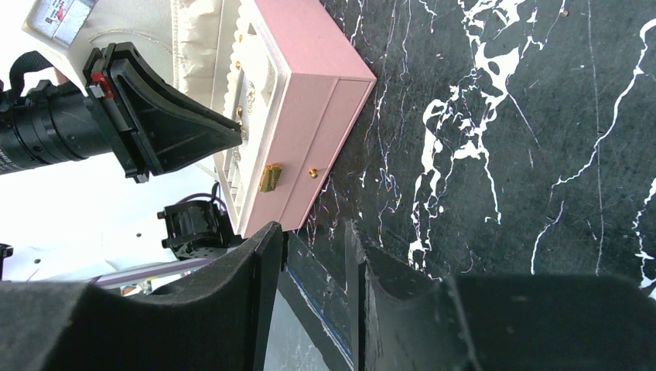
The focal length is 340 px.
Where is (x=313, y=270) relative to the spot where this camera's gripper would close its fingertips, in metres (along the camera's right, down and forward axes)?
(-0.011, 0.085, 0.273)

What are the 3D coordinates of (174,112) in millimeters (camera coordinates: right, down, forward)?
(-128, -63, 277)

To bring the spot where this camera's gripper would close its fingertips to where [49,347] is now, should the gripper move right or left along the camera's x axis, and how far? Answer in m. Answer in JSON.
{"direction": "left", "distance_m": 0.018}

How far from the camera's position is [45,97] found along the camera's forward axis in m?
0.255

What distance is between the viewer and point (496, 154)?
0.192 metres

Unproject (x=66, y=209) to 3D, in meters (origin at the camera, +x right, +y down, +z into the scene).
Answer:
(-0.551, 0.042, 0.698)

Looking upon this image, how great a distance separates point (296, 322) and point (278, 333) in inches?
3.90

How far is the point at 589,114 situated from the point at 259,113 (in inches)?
9.41

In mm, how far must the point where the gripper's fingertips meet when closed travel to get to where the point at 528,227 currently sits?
120

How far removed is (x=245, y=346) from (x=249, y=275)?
0.061 ft

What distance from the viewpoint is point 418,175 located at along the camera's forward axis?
247 millimetres

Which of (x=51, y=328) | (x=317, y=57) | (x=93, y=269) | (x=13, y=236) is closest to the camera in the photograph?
(x=51, y=328)

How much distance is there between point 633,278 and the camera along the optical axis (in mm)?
143

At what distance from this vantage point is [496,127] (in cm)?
19.0

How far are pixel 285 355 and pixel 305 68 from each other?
0.476 meters

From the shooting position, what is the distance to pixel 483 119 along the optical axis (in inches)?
7.73

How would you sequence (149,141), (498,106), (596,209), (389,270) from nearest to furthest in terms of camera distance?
1. (389,270)
2. (596,209)
3. (498,106)
4. (149,141)

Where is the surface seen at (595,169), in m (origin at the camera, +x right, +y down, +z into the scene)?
(0.121, -0.009, 0.151)

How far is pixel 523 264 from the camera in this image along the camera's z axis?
0.185m

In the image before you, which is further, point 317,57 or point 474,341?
point 317,57

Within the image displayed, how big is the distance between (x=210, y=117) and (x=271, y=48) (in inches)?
3.95

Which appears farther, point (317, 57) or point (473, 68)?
point (317, 57)

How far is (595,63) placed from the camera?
0.147m

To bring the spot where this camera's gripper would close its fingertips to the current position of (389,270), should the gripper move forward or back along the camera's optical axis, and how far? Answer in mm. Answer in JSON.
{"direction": "back", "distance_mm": 63}

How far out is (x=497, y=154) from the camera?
0.629 ft

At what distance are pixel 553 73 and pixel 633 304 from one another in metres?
0.167

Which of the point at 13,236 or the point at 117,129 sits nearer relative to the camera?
the point at 117,129
